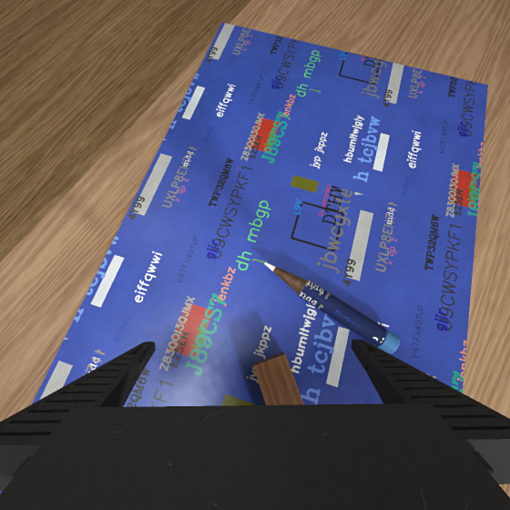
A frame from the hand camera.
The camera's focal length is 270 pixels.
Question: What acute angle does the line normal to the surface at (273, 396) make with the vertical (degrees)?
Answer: 0°

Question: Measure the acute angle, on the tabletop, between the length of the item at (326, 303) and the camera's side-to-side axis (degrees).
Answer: 34°

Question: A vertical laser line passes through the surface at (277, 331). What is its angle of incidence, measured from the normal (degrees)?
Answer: 0°

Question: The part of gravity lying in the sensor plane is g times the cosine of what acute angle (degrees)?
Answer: 73°

